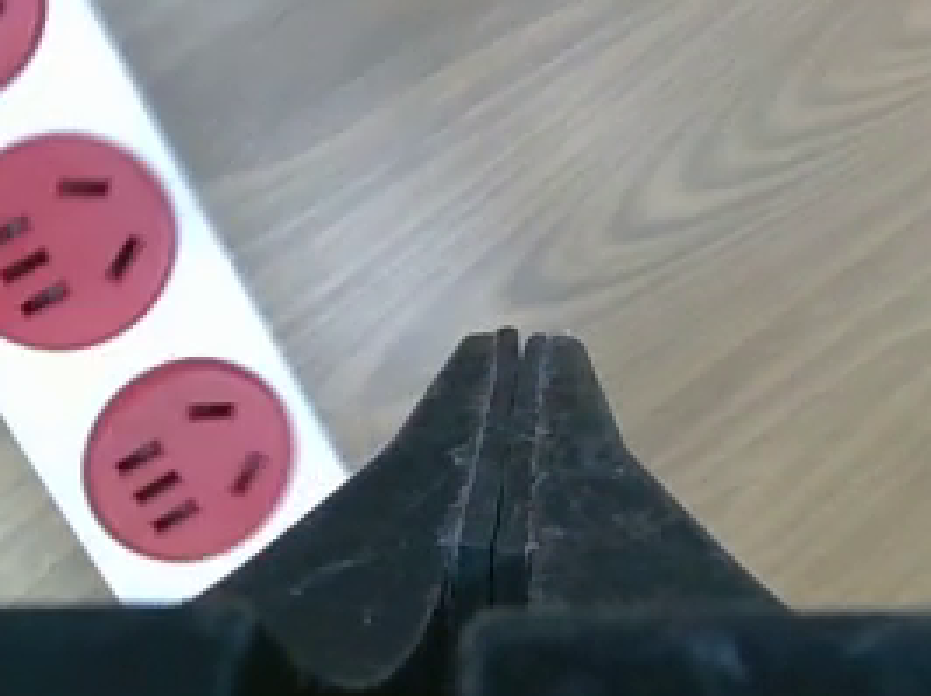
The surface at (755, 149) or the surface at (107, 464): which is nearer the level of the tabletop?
The surface at (755, 149)
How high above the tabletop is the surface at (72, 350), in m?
~0.03 m
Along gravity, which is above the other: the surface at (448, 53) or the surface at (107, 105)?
The surface at (107, 105)
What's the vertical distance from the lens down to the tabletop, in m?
~0.27 m
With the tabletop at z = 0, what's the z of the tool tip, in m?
~0.14 m
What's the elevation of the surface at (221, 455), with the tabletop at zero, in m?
~0.03 m
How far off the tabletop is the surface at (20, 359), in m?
~0.03 m
